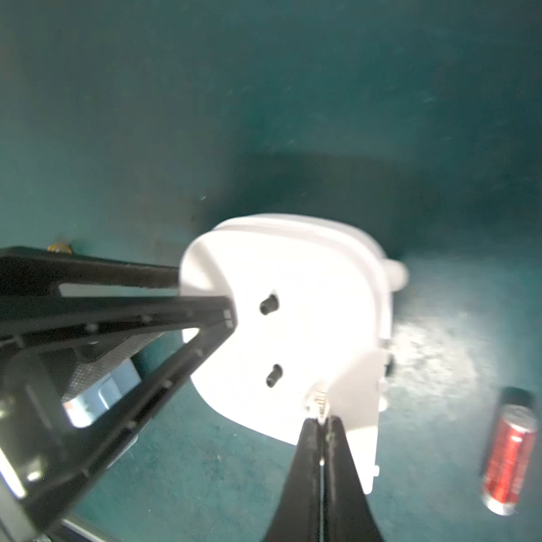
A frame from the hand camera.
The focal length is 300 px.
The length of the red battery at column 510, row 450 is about 2.0 inches.
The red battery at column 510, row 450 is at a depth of 5.3 inches.
